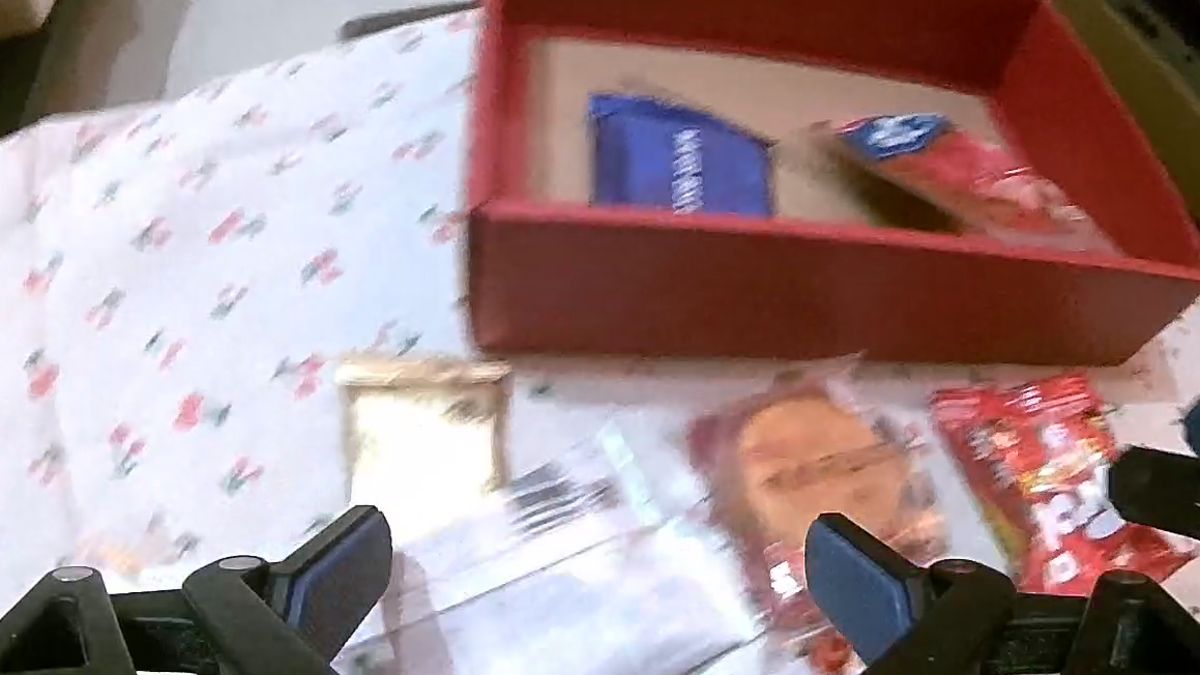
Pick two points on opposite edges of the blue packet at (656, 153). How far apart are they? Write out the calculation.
True size ~ 7.1 cm
Endpoints: (591, 148), (771, 162)
Size in pixels = sqrt((771 - 591)**2 + (162 - 148)**2) = 181 px
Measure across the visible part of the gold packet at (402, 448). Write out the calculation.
True size ~ 4.8 cm
Endpoints: (346, 449), (506, 447)
Size in pixels = sqrt((506 - 346)**2 + (449 - 447)**2) = 160 px
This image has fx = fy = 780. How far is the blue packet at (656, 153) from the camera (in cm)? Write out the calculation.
Distance = focal length * true size / size in pixels = 780 * 7.1 / 181 = 30.6 cm
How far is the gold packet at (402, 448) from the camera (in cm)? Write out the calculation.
Distance = focal length * true size / size in pixels = 780 * 4.8 / 160 = 23.4 cm
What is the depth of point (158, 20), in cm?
76.0
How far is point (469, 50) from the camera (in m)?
0.330
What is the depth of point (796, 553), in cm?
20.0
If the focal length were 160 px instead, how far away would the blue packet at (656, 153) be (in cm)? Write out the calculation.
Distance = focal length * true size / size in pixels = 160 * 7.1 / 181 = 6.3 cm
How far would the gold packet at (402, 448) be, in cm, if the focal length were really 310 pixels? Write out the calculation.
Distance = focal length * true size / size in pixels = 310 * 4.8 / 160 = 9.3 cm
